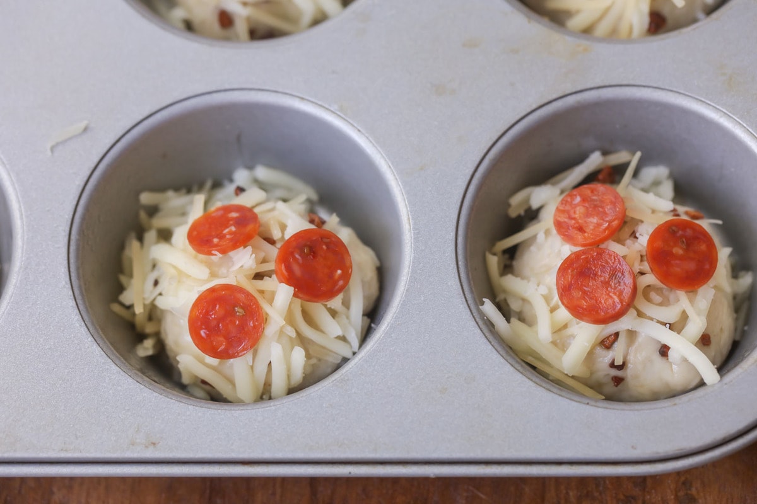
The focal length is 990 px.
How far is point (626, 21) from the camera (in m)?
0.247
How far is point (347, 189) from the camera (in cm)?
25.4
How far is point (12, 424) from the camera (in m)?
0.212
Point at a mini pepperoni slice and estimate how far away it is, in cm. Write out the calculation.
Position in the image: (595, 285)
Endpoints: (559, 268), (633, 303)
Apparent size = √((633 - 559)² + (303 - 268)²) = 82 px
True size ≈ 1.8 cm
Distance from the camera = focal length × true size / apparent size = 990 × 1.8 / 82 = 21.7 cm
